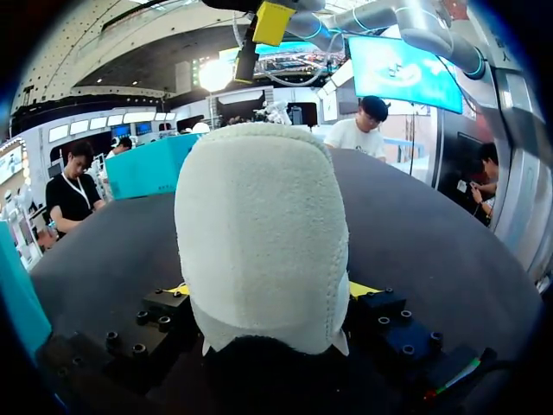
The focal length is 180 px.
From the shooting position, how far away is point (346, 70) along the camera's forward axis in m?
4.17

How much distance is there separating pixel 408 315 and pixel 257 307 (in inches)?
2.68

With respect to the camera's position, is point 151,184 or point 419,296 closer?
point 419,296

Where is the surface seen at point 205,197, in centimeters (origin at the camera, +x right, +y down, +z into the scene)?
(-2.0, -0.4, 5.0)

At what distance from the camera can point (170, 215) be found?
29.0cm

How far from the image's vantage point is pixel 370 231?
0.21 m

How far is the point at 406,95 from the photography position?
0.99m

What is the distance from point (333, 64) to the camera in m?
4.39

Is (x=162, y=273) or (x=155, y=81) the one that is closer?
(x=162, y=273)

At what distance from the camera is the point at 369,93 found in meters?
1.18

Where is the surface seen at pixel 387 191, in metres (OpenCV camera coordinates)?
(0.236, -0.042, 0.331)

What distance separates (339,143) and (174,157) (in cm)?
122.9

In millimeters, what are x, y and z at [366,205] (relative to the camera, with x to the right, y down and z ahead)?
(152, -10, 277)

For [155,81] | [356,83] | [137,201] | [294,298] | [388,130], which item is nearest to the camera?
[294,298]

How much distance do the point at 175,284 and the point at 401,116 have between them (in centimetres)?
423.0

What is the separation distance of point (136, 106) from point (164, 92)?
1.29 m

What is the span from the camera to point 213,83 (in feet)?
13.11

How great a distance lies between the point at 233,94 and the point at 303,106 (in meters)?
2.68

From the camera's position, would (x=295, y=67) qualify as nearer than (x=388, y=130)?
No

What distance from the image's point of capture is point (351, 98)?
178.10 inches

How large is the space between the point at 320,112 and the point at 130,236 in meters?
6.80

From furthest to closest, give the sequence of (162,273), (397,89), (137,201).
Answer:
(397,89) > (137,201) > (162,273)

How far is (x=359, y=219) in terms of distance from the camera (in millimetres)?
239
